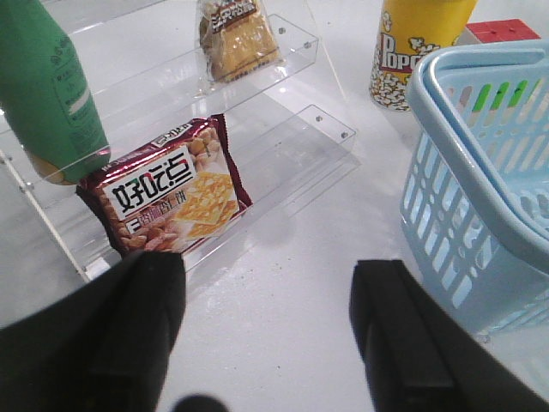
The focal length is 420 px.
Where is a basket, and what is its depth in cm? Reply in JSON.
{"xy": [475, 203], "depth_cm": 28.0}
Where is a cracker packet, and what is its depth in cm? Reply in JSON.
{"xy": [170, 195], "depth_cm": 38.3}
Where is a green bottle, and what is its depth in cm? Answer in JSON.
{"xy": [46, 100], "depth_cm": 30.7}
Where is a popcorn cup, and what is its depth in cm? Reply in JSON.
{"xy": [416, 27], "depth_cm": 50.4}
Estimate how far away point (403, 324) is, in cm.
8.7
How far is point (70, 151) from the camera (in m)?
0.347
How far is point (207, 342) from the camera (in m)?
0.386
